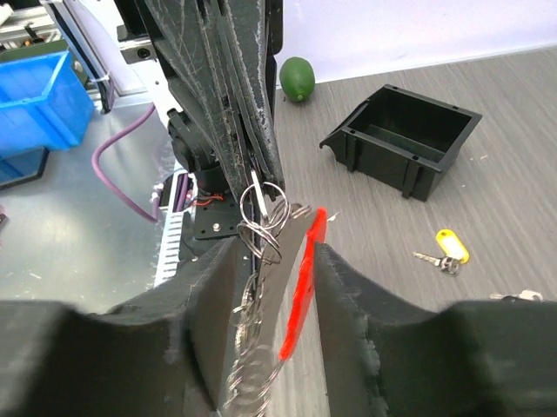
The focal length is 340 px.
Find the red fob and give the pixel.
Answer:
(304, 278)

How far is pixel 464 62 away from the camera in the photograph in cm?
63.0

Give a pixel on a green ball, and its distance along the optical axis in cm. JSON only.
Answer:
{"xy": [296, 78], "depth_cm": 58.7}

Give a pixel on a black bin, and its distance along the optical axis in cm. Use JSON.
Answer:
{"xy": [402, 140], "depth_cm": 53.2}

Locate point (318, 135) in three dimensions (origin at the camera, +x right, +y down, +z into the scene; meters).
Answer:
(0.065, -0.120, 0.567)

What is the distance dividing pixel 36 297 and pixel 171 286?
475 mm

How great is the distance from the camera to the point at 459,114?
1.463ft

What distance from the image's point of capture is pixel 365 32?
0.66m

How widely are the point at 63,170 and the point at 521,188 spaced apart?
72.5 centimetres

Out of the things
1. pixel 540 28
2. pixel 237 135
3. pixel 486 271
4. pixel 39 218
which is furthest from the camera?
pixel 540 28

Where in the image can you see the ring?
[268, 213]

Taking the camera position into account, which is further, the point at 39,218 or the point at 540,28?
the point at 540,28

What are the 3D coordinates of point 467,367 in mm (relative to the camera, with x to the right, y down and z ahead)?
(19, 16, 34)

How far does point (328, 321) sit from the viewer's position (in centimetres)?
9.9

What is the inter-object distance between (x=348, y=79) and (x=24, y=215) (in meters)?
0.61

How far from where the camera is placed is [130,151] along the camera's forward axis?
608 mm

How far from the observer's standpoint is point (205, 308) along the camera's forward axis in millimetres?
86

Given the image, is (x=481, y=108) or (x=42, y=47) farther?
(x=42, y=47)

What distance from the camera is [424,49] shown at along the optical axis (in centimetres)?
69.3

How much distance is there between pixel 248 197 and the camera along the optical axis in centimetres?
13.3

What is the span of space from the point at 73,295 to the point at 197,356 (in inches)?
17.86
